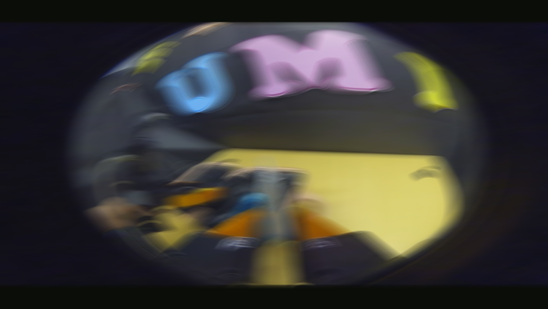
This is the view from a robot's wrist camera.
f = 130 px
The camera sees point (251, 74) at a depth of 11.6 inches.
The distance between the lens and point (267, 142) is 21.9 inches.
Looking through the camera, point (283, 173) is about 15.0 inches away.
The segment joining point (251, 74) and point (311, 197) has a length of 17.4 inches.
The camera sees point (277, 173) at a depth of 15.4 inches.
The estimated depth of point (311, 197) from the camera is 12.1 inches.
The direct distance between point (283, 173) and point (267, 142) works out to 9.0 inches.
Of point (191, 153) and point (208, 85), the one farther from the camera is point (191, 153).
